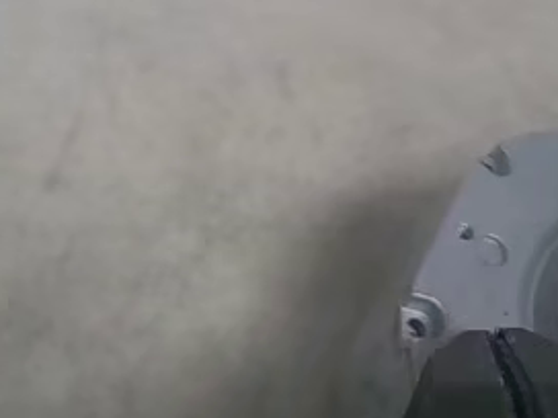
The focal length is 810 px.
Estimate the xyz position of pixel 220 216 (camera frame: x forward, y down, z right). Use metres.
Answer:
(0.139, 0.001, -0.009)

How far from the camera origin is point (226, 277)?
0.438 feet

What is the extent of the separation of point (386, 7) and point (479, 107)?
0.103 feet

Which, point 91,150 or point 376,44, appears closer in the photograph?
point 91,150

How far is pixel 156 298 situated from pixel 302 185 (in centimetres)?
3.7

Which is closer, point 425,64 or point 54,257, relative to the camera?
point 54,257

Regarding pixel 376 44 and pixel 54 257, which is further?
pixel 376 44

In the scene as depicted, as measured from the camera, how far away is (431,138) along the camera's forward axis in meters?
0.172

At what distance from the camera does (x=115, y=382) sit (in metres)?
0.117

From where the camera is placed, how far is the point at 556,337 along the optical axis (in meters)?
0.109

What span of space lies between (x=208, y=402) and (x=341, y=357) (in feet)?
0.079

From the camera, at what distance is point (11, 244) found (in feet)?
0.404

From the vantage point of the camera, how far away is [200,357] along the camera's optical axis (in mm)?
124

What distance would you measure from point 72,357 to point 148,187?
32 millimetres

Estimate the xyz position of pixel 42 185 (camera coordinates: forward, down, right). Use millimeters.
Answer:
(129, -3, -35)

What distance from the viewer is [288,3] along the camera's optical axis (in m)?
0.175

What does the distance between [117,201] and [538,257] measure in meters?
0.066

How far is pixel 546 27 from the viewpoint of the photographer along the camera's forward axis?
0.703ft

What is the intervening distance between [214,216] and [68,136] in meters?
0.026

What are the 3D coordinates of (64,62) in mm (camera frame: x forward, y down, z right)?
(144, -24, -35)

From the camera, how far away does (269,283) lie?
0.446 ft
